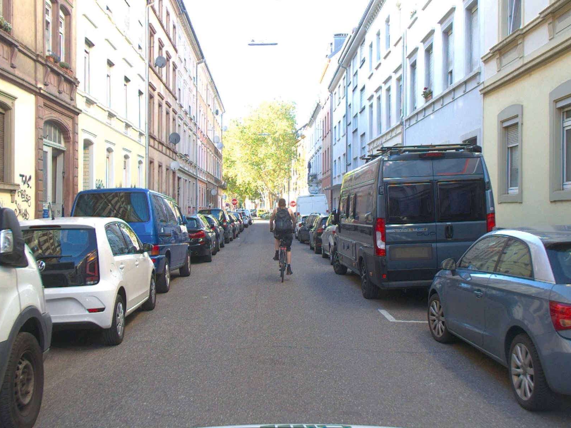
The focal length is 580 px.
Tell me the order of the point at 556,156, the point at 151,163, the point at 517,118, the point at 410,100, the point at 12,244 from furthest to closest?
the point at 151,163, the point at 410,100, the point at 517,118, the point at 556,156, the point at 12,244

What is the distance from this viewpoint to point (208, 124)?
61406 millimetres

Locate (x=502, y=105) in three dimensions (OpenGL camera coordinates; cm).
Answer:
(541, 259, -1446)

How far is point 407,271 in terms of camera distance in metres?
9.35

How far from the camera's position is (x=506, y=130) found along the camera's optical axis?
47.3 ft

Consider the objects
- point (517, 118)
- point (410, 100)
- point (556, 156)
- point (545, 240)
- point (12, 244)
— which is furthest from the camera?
point (410, 100)

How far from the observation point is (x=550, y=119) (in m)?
12.0

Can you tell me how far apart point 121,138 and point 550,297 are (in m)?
21.6

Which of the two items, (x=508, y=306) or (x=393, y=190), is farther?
(x=393, y=190)

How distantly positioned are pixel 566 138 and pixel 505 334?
25.5 feet

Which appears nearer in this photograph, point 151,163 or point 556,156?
point 556,156

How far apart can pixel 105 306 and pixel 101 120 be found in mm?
15879

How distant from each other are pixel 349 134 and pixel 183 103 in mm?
12284

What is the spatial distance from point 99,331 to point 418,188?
5419 millimetres

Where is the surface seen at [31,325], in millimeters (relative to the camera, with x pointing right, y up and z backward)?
(-1888, -787, -4257)

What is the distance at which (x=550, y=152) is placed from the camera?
1203 cm

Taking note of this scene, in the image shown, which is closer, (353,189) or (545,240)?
(545,240)

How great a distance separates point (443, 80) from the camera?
19.2 metres

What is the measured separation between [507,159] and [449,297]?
8.53 meters

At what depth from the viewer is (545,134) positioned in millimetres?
12266

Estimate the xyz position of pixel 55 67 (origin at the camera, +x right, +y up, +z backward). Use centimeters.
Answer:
(-641, 389, -1595)

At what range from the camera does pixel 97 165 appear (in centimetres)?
2047

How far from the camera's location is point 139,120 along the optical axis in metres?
28.2
